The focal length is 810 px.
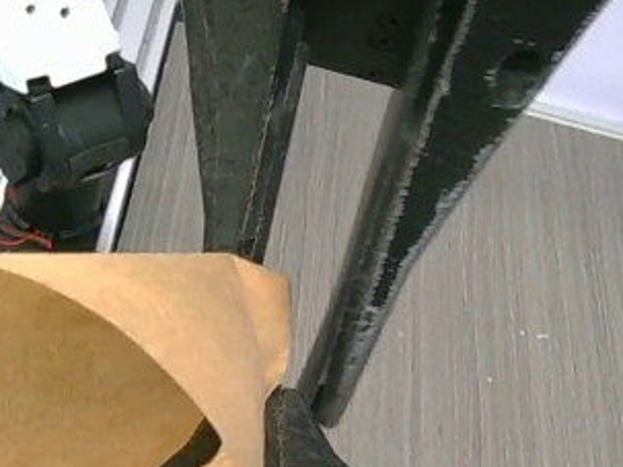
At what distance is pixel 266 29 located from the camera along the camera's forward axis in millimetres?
128

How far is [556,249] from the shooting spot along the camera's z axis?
686 millimetres

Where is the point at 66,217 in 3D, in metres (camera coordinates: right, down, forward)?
(-0.164, -0.011, 0.536)

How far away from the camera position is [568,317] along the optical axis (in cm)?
64.6

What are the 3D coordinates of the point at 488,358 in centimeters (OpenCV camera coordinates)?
(13.2, 9.5, 60.2)

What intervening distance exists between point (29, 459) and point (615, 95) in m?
0.815

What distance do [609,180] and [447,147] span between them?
670mm

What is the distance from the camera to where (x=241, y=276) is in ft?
0.452

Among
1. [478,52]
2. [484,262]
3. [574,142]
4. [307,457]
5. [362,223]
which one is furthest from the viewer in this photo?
[574,142]

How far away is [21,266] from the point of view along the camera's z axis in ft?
0.330

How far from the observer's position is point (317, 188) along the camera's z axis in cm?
65.5

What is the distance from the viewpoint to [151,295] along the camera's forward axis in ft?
0.322

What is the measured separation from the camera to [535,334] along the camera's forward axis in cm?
62.7

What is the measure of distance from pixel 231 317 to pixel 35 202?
17.20 inches

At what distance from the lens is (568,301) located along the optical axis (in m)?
0.656

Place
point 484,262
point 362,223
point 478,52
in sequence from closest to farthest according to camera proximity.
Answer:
1. point 478,52
2. point 362,223
3. point 484,262

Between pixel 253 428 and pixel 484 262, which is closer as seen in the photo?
pixel 253 428

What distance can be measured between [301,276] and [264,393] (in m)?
0.476

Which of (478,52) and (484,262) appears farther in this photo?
(484,262)

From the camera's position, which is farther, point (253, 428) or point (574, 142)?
point (574, 142)

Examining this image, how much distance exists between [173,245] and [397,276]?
45.6 cm

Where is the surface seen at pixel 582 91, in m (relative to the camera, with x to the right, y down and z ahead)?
(0.272, -0.141, 0.835)

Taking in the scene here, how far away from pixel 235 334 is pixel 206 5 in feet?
0.167
